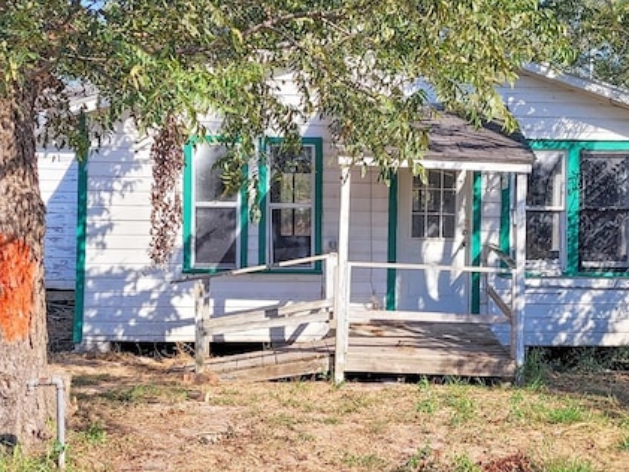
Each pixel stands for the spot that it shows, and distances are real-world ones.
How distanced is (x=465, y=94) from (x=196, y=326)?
4.37 metres

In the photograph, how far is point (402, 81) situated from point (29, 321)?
2962 millimetres

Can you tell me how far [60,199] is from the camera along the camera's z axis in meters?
15.8

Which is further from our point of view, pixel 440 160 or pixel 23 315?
pixel 440 160

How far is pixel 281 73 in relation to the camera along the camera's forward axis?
1017 centimetres

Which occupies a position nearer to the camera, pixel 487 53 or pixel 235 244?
pixel 487 53

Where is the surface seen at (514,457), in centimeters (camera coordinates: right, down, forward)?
(140, 155, 626)

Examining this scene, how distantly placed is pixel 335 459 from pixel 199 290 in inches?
131

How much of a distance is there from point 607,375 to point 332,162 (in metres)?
3.95

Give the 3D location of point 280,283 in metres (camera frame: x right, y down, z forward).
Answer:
(-0.40, 0.54, 10.51)

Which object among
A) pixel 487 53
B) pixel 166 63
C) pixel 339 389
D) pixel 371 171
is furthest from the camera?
pixel 371 171

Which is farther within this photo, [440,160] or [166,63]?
[440,160]

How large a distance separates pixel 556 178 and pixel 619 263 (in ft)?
4.15

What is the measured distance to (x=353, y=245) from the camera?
34.7 ft

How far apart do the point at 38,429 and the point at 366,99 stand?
3.11 m

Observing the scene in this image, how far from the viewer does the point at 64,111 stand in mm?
7390

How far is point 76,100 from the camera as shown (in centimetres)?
957

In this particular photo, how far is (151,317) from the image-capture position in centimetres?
1051

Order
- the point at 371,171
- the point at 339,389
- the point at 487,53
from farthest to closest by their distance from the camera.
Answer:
1. the point at 371,171
2. the point at 339,389
3. the point at 487,53

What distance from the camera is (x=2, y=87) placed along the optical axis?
4.71 meters

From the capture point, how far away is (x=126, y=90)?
4791 millimetres

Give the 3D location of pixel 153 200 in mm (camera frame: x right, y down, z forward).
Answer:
(-1802, -395, 10217)

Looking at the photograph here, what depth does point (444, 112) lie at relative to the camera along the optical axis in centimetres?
1036
